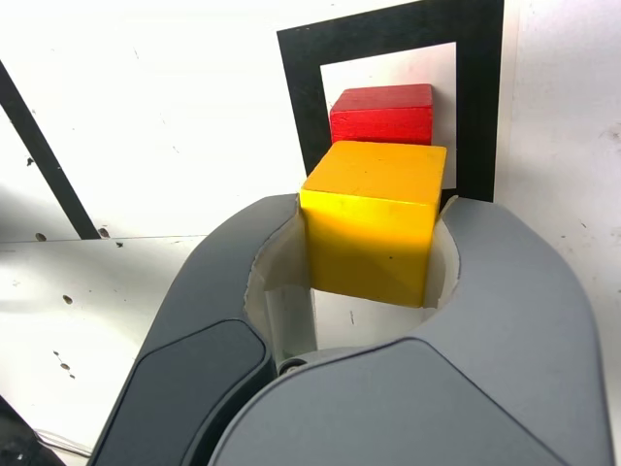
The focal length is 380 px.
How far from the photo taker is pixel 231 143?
215 mm

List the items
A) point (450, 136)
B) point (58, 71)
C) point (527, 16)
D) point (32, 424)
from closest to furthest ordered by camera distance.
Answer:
point (527, 16) < point (450, 136) < point (58, 71) < point (32, 424)

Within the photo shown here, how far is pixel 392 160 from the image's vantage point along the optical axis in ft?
0.407

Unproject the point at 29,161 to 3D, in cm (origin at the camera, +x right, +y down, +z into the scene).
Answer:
(-19.2, -5.0, 25.9)

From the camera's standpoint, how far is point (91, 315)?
34.0 centimetres

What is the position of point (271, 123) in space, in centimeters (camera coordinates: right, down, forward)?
(-2.0, -5.9, 20.3)

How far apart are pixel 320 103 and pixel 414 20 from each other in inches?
2.19

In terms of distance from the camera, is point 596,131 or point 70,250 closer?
point 596,131

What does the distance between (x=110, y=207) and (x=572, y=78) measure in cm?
27.6

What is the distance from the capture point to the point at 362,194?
4.20 inches

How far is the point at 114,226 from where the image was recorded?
0.273 metres

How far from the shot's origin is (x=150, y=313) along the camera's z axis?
0.317m

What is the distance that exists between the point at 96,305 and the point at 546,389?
355mm

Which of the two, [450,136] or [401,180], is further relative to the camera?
[450,136]

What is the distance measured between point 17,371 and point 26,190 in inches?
11.23

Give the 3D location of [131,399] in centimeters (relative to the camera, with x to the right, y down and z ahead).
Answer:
(-3.0, 2.8, 6.4)

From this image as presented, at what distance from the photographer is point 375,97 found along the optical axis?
0.164 metres

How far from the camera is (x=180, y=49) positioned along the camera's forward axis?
0.635 feet

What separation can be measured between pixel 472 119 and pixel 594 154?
58 millimetres

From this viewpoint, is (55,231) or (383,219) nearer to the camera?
(383,219)

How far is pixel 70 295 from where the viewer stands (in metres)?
0.332

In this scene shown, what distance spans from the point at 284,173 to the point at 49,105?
15.3 cm

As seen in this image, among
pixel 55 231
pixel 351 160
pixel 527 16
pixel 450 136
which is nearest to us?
pixel 351 160
